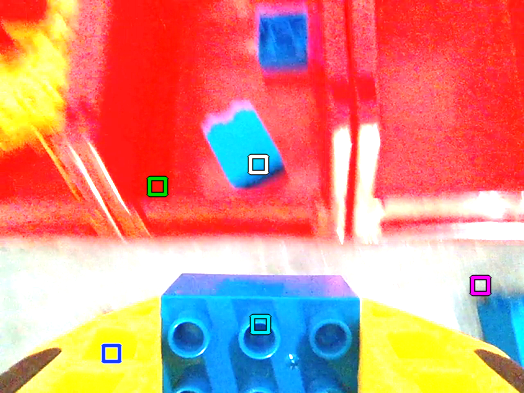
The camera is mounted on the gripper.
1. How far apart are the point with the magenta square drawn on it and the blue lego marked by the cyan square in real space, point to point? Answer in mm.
162 mm
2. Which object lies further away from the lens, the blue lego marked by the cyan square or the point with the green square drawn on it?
the point with the green square drawn on it
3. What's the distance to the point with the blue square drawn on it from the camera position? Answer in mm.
67 mm
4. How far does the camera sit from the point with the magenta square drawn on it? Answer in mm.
178 mm
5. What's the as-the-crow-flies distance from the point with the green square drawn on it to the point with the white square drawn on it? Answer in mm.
67 mm
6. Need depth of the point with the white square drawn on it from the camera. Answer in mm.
173 mm
